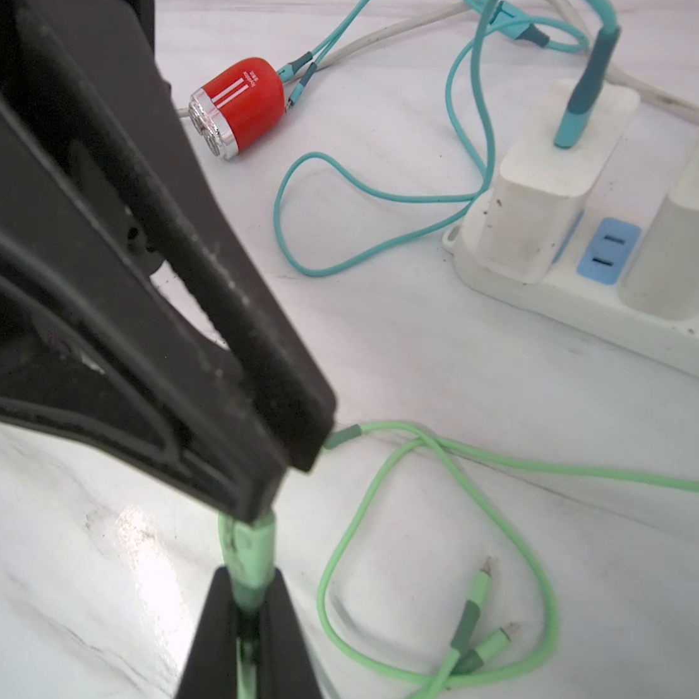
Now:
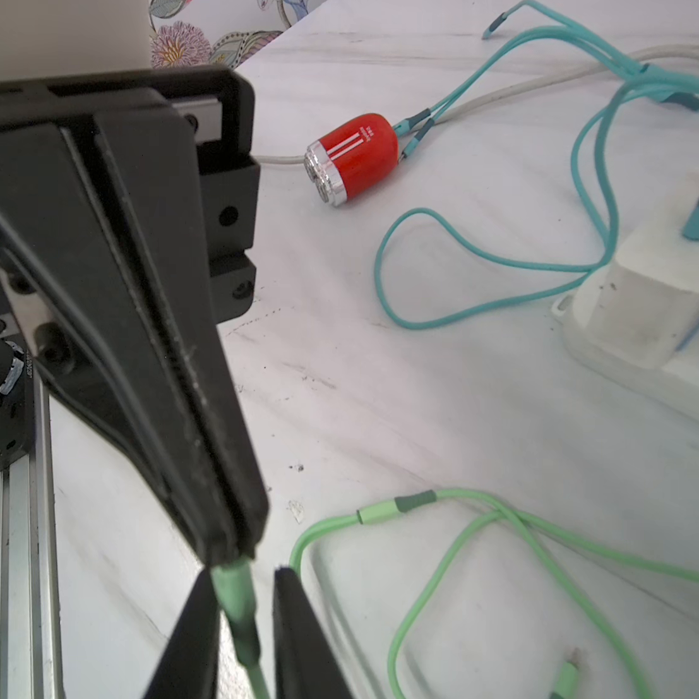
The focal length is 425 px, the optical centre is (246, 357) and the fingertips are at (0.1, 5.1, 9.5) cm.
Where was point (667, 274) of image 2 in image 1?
[546, 182]
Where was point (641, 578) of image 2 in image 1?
[543, 479]
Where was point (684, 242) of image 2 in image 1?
[557, 150]
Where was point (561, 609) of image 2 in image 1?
[475, 522]
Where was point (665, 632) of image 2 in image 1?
[559, 524]
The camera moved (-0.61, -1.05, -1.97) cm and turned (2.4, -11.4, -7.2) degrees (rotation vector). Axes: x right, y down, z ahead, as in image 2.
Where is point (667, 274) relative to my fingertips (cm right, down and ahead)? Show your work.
Same point in image 1: (546, 182)
Lens distortion: small, but non-square pixels can throw off triangulation
Depth: about 15.5 cm
Right of the camera: about 15.5 cm
Down from the camera: about -2.8 cm
From the fingertips = (right, down, depth) - fingertips = (15.5, -2.8, 15.5) - (0.1, 5.1, 9.5) = (15.4, -7.9, 6.0) cm
Between the fingers? no
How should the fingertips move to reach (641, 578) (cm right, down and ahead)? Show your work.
Same point in image 1: (543, 479)
Lens distortion: small
Corrected for the turn = (543, 479) rotated by (-2.4, 11.4, 7.2) degrees = (674, 573)
Parallax in x = 674 - 641 = 33 px
Pixels from centre = 674 - 246 = 428 px
Depth = (focal length * move right - pixels from centre * move ahead) / parallax = (425 * (-0.61) - 428 * (-1.97)) / 33 = (-259.25 - (-843.16)) / 33 = 583.91 / 33 = 17.7 cm
Right of the camera: about 16.5 cm
Down from the camera: about 8.6 cm
From the fingertips = (right, down, depth) - fingertips = (16.5, 8.6, 17.7) - (0.1, 5.1, 9.5) = (16.4, 3.5, 8.2) cm
Between the fingers? no
